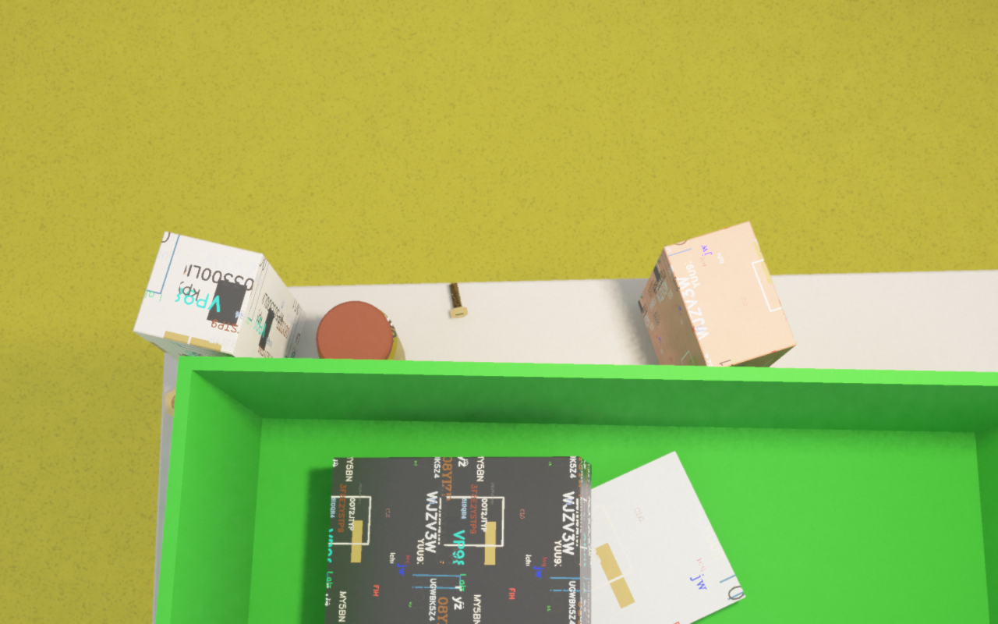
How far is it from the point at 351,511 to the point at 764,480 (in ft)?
1.089

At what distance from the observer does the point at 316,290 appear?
961 millimetres

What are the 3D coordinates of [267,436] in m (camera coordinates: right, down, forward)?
(-0.189, 0.102, 0.930)

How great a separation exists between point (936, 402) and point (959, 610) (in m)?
0.215

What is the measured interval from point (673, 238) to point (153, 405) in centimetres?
92.2

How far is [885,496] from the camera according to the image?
0.916 meters

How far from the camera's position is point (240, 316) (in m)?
0.769

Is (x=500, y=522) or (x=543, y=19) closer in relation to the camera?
(x=500, y=522)

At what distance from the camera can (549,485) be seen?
0.830 m

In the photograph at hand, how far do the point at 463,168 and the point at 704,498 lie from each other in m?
1.170

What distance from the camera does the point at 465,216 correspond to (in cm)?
197.1

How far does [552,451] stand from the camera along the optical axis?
0.926 meters

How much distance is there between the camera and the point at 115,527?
185.1cm

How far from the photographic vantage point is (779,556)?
0.905m

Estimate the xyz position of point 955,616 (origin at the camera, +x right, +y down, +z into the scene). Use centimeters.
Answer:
(35.9, 23.9, 89.4)

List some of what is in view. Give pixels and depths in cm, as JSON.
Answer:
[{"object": "bolt", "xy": [457, 303], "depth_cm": 94.9}]

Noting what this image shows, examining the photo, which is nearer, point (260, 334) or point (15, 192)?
point (260, 334)

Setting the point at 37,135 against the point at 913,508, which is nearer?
the point at 913,508
